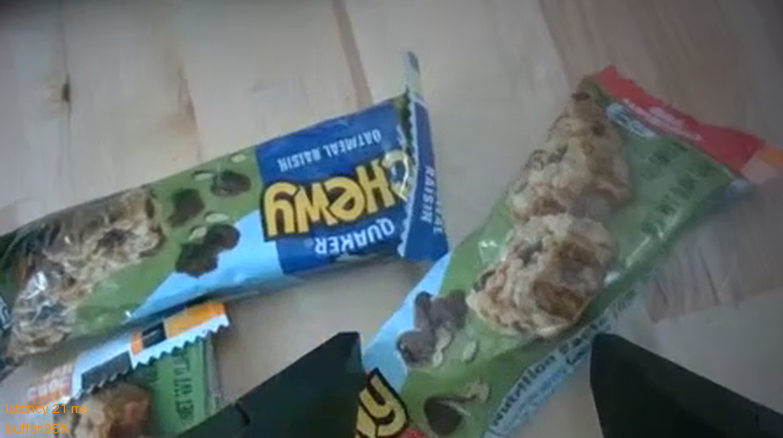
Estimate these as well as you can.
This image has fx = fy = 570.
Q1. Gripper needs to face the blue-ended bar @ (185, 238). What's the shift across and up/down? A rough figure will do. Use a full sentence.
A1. Before approaching the blue-ended bar @ (185, 238), the arm must first move 6 centimetres left and 2 centimetres up.

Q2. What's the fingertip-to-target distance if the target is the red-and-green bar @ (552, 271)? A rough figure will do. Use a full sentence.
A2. Measured at the fingertips, my distance to the red-and-green bar @ (552, 271) is 2 centimetres.

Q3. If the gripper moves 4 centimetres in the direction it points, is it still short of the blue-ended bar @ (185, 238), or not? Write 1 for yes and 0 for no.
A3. 0

